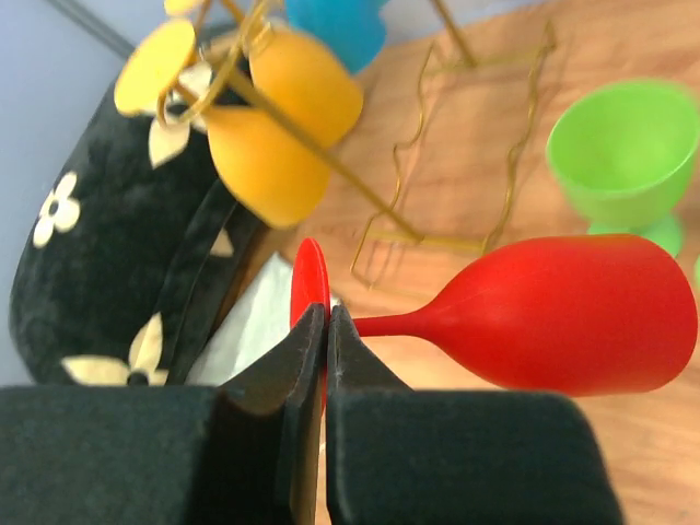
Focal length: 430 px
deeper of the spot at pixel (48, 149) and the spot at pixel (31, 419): The spot at pixel (48, 149).
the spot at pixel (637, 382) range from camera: 18 centimeters.
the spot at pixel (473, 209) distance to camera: 49 centimeters.
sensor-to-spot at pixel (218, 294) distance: 62 centimeters.
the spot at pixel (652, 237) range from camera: 38 centimeters.
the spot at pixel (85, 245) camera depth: 54 centimeters.
